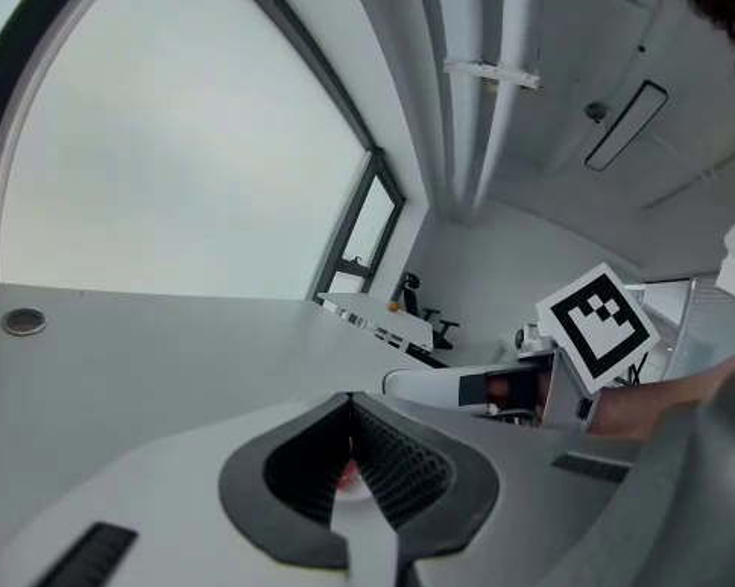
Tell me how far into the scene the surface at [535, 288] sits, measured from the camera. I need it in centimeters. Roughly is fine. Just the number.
261

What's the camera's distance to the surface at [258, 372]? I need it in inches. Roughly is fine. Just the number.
13

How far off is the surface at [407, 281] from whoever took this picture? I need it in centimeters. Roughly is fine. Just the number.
259

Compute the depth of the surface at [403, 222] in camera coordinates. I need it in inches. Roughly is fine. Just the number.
86

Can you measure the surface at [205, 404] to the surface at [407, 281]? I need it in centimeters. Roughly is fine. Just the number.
247

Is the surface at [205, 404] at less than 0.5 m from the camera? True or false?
true

